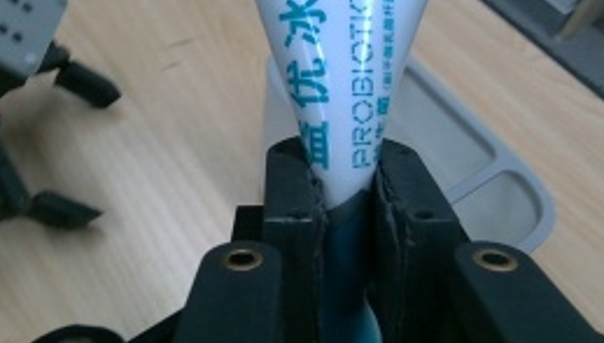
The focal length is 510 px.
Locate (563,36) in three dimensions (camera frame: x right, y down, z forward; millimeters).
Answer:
(747, -388, 1440)

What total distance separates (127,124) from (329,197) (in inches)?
11.94

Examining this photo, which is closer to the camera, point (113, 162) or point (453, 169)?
point (453, 169)

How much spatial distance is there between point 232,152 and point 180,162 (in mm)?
36

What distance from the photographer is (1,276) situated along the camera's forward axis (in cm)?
29.2

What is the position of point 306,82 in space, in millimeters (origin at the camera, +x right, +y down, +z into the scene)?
(1, -14, 82)

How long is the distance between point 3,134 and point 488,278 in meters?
0.36

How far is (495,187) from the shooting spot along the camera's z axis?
24.2cm

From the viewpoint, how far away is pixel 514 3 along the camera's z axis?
59.26 inches

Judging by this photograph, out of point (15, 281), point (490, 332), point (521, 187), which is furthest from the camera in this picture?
point (15, 281)

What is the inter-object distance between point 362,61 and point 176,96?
0.32 meters

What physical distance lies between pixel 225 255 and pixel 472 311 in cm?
3.4

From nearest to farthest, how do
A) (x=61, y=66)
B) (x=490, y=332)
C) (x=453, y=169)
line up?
(x=490, y=332) < (x=453, y=169) < (x=61, y=66)

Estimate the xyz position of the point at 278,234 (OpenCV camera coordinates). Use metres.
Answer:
(-0.004, 0.009, 0.077)

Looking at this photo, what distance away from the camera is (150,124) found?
365 mm

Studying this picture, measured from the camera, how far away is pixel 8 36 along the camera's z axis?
0.24 meters

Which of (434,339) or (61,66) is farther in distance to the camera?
(61,66)

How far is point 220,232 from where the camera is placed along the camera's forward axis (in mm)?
329

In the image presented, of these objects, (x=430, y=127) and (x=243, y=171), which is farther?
(x=243, y=171)

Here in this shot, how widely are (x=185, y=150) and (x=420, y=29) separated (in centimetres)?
24.8

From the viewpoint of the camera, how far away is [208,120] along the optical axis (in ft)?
1.22

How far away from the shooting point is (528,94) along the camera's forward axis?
43.3 centimetres

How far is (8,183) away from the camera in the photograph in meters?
0.27
